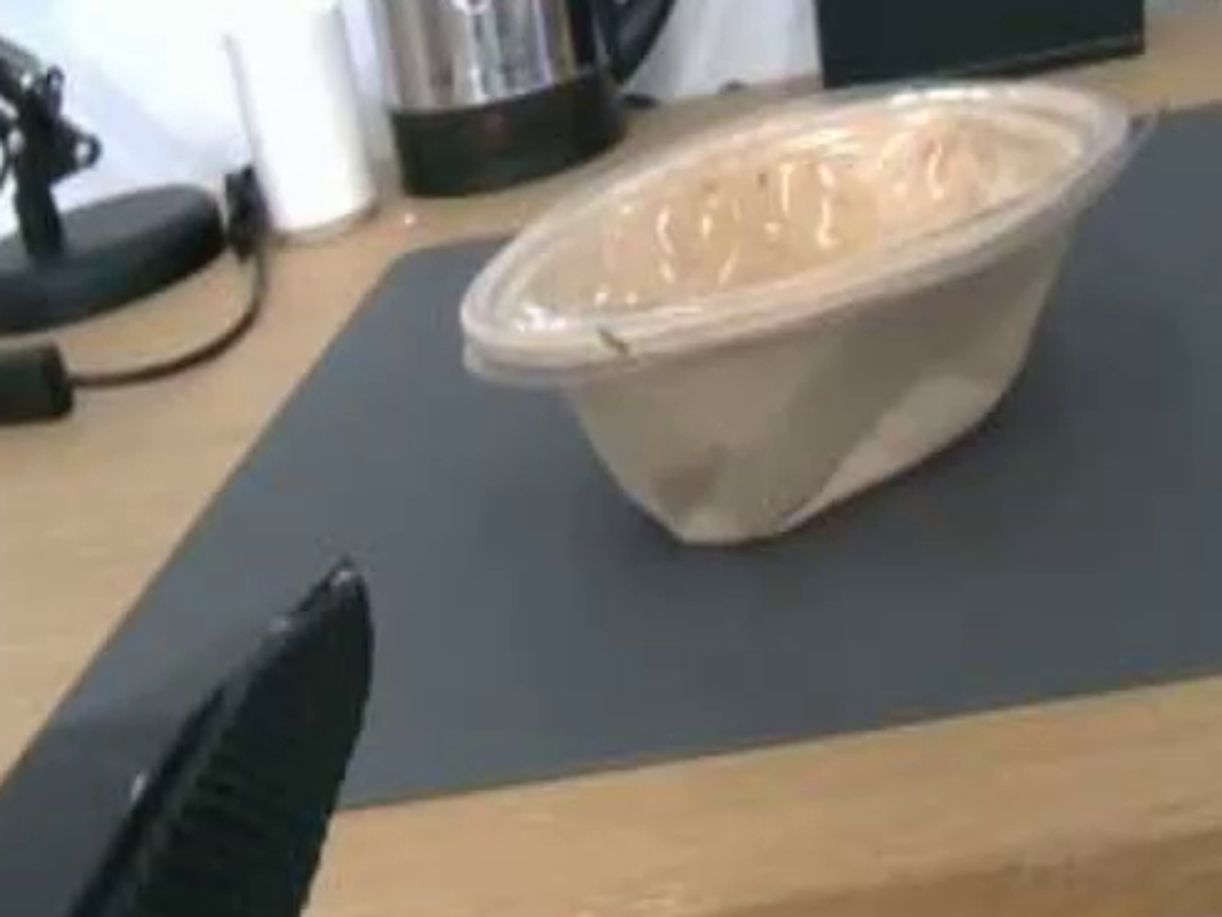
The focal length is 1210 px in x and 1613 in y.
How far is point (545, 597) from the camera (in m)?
0.35
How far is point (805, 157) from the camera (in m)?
0.43
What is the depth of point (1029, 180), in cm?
38.7
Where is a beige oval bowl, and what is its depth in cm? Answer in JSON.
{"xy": [776, 311], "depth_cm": 29.1}
